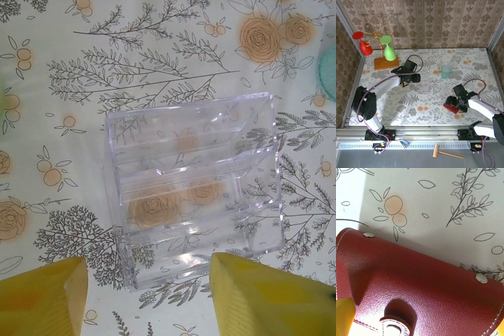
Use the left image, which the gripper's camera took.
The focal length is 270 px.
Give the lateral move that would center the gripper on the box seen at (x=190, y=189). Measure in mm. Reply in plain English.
The TCP must translate sideways to align with the box seen at (x=190, y=189), by 35 millimetres right.
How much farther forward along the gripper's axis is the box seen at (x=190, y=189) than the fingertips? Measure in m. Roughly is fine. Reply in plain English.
The approach-axis offset between the TCP and the box seen at (x=190, y=189) is 0.12 metres.
